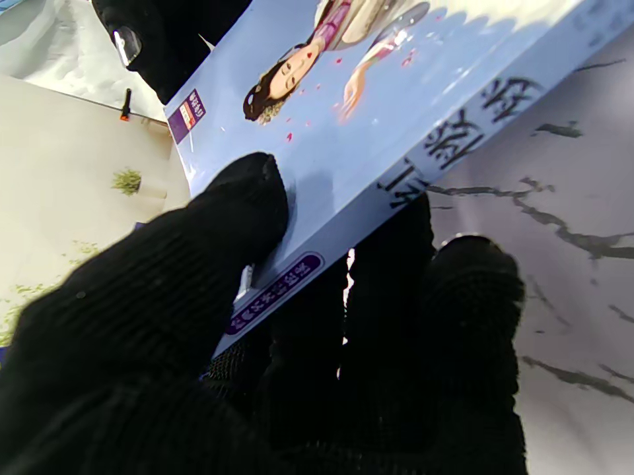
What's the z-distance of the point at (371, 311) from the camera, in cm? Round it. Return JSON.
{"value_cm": 10}

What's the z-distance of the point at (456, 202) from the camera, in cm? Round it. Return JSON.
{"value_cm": 15}

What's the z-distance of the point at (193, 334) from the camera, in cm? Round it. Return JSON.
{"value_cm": 6}

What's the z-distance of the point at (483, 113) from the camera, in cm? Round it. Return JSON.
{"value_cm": 8}

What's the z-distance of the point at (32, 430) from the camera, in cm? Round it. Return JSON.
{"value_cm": 5}

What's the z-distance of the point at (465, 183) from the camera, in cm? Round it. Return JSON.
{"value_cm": 15}

